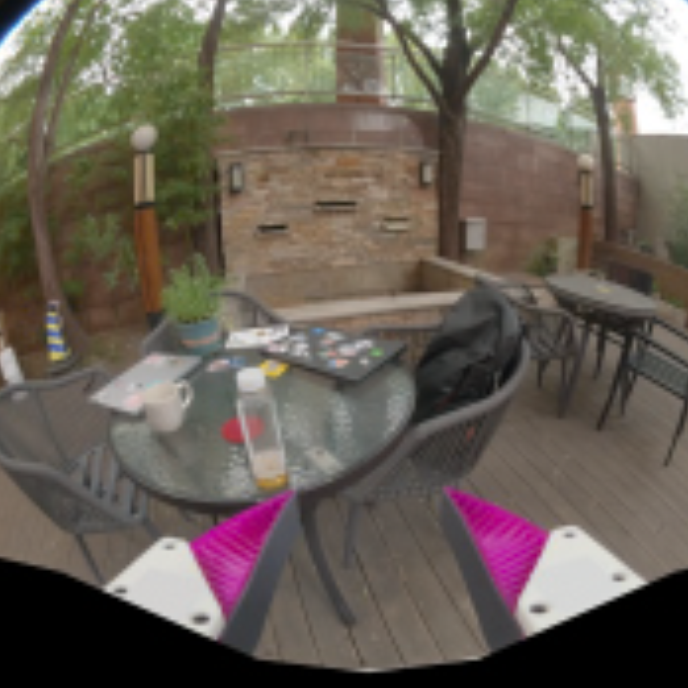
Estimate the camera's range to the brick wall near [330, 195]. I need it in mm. 3552
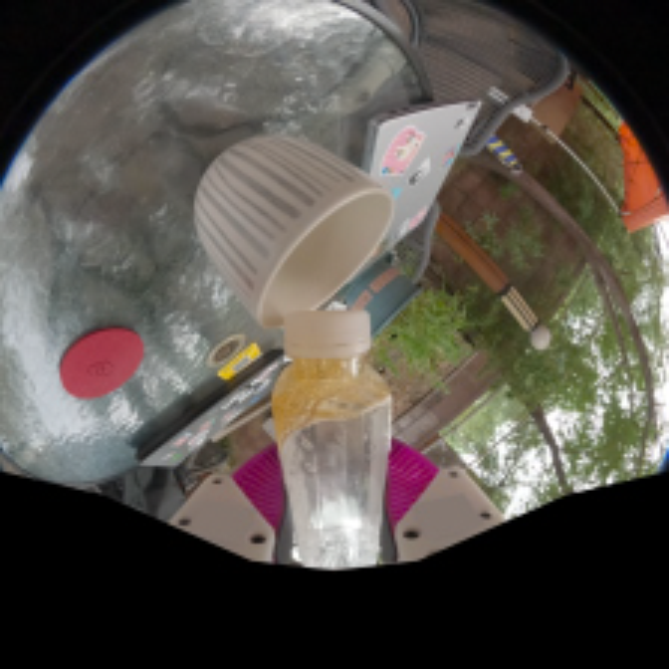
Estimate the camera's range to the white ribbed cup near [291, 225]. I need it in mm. 95
